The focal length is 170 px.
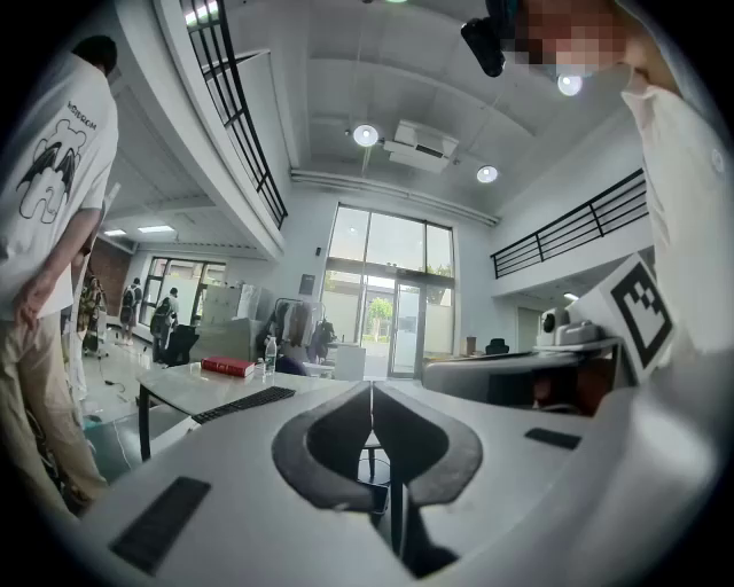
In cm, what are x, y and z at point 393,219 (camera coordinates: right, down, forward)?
(66.2, -208.3, 433.1)

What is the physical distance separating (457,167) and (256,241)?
15.080 feet

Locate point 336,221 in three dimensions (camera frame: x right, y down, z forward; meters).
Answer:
(-0.788, -1.851, 3.962)

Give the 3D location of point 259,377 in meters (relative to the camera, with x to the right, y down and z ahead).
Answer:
(-0.598, 0.439, 0.806)

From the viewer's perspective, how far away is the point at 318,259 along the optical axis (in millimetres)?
3520

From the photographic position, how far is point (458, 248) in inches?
165.94

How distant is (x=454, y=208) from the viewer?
4.10m

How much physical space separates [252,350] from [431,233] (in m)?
5.00

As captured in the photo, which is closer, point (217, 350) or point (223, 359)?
point (223, 359)

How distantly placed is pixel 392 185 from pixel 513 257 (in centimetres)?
356.7

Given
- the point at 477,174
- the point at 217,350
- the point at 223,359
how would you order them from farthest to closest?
the point at 477,174
the point at 217,350
the point at 223,359

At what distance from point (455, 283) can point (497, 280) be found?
1.22 m

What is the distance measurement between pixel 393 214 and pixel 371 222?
695 mm

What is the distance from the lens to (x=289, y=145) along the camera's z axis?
101.85 inches

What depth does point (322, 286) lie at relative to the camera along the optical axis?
3581 millimetres

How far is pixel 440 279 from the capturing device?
4.27m

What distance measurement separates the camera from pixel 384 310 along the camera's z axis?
392.5cm

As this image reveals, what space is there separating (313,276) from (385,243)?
6.350 feet

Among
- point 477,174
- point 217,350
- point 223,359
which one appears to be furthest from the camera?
point 477,174

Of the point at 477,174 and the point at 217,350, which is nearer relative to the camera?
the point at 217,350

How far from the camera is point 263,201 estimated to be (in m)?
2.61

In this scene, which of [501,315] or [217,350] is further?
[501,315]

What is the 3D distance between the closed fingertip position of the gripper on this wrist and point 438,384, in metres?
0.04

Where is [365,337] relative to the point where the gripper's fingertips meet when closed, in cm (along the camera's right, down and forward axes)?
(-9.0, 82.2, 360.9)

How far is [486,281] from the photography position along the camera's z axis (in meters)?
4.20

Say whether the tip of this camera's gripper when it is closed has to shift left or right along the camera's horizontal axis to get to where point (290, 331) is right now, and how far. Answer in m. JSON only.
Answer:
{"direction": "left", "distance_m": 1.413}

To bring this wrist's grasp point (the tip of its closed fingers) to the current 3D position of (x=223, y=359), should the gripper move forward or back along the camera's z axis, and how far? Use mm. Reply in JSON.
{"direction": "forward", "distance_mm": 700}
